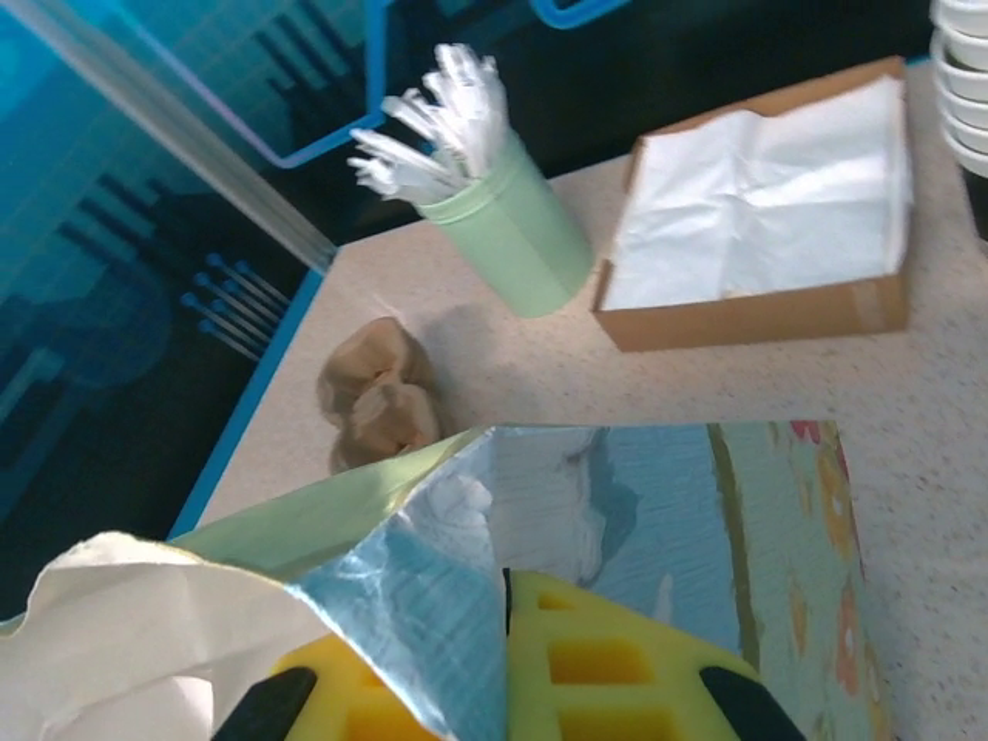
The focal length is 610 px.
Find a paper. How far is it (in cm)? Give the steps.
Position in the image: (749, 204)
Edges: (622, 214), (908, 173)
Span in pixels = sqrt((908 - 622)^2 + (214 - 173)^2) = 289 px
True span ≈ 21.2 cm
Distance from the camera = focal length * true span / span in pixels = 610 * 21.2 / 289 = 44.7 cm
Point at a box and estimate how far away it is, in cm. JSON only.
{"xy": [859, 307], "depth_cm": 37.8}
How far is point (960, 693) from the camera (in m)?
0.279
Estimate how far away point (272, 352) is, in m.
0.925
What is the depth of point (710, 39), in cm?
55.0
